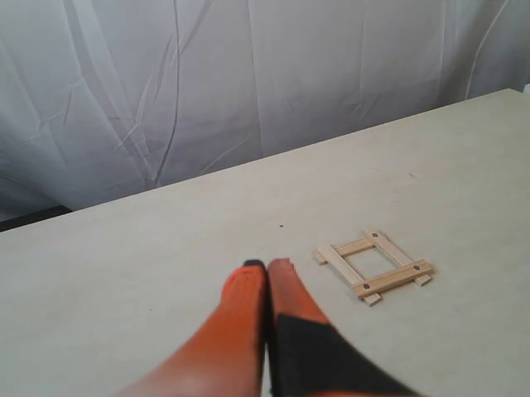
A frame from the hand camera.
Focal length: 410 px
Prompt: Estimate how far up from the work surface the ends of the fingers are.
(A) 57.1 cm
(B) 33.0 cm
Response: B

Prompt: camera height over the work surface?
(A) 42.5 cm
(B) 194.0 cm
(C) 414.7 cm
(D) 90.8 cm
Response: A

